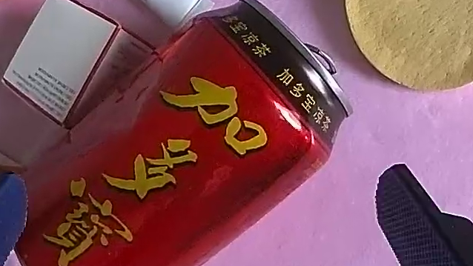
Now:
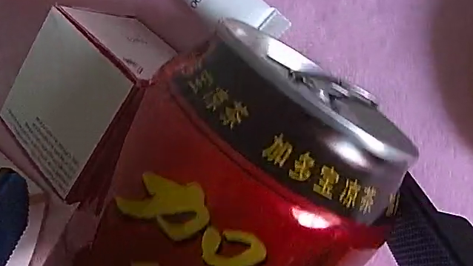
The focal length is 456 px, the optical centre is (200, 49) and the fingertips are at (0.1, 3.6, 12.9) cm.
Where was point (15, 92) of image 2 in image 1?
[18, 55]
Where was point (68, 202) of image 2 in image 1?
[65, 125]
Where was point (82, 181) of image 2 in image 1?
[74, 112]
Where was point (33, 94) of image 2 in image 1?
[35, 53]
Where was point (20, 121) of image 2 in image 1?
[22, 75]
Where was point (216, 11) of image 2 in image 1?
[161, 0]
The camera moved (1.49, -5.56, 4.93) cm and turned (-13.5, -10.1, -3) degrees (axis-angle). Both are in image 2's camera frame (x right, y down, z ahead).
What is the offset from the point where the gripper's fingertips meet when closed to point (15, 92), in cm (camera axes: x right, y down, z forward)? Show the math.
In image 1: (18, 55)
Lens distortion: significant, but it mostly cancels in the depth
Without the rotation = (18, 55) rotated by (13.5, 10.1, 3) degrees = (105, -59)
Disparity in y = -59 − 92 = -151 px
Pixels from centre = -59 − 49 = -108 px
Depth = (focal length × move down − pixels from centre × move ahead) / disparity = (456 × (-5.56) − (-108) × 4.93) / (-151) = (-2535.36 − (-532.44)) / (-151) = -2002.92 / (-151) = 13.3 cm
Right of the camera ≈ -5.7 cm
Down from the camera ≈ 1.3 cm
Offset = (right, down, depth) − fingertips = (-5.7, 1.3, 13.3) − (0.1, 3.6, 12.9) = (-5.8, -2.3, 0.4) cm
Is that point where the fingertips would close? no
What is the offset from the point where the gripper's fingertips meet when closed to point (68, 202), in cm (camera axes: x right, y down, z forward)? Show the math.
In image 1: (65, 125)
Lens distortion: significant, but it mostly cancels in the depth
Without the rotation = (65, 125) rotated by (13.5, 10.1, 3) degrees = (149, 11)
Disparity in y = 11 − 202 = -191 px
Pixels from centre = 11 − 49 = -38 px
Depth = (focal length × move down − pixels from centre × move ahead) / disparity = (456 × (-5.56) − (-38) × 4.93) / (-191) = (-2535.36 − (-187.34)) / (-191) = -2348.02 / (-191) = 12.3 cm
Right of the camera ≈ -3.8 cm
Down from the camera ≈ 4.4 cm
Offset = (right, down, depth) − fingertips = (-3.8, 4.4, 12.3) − (0.1, 3.6, 12.9) = (-3.9, 0.8, -0.6) cm
Is that point where the fingertips would close? maybe
